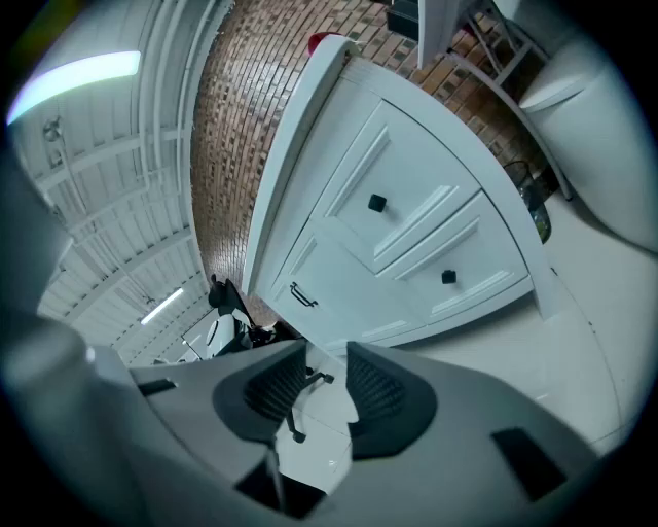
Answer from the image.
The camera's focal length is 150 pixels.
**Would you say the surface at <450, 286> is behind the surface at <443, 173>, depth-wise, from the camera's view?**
Yes

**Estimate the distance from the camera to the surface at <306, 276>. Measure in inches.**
Estimated at 20.3 inches.

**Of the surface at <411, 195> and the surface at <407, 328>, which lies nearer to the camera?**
The surface at <411, 195> is in front.

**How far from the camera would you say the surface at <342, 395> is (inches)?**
28.4 inches, roughly.

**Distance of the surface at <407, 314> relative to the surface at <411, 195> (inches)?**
approx 12.4 inches

